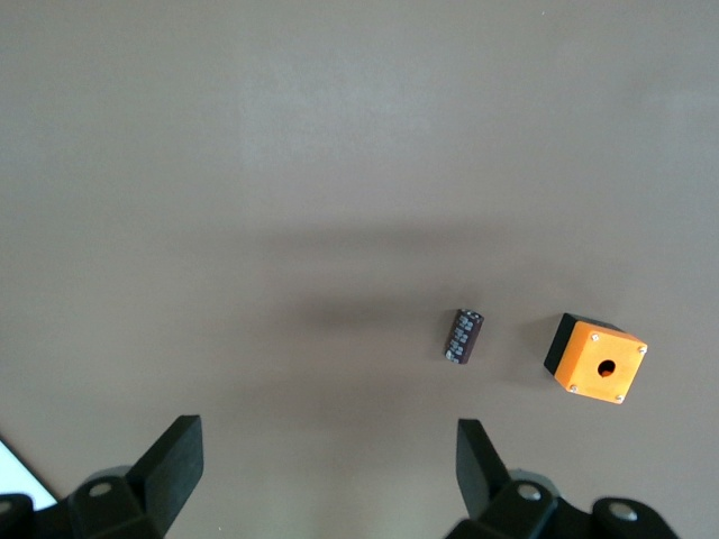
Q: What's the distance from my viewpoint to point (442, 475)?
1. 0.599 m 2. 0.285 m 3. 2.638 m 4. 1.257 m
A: 1
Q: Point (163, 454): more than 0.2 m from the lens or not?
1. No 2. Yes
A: 1
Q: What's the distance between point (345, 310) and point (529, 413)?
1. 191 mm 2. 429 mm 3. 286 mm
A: 3
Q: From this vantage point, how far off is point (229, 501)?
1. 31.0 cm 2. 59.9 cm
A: 2
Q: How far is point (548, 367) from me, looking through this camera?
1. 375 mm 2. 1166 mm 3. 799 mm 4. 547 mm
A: 4
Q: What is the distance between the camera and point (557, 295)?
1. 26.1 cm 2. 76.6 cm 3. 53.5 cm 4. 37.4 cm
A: 3
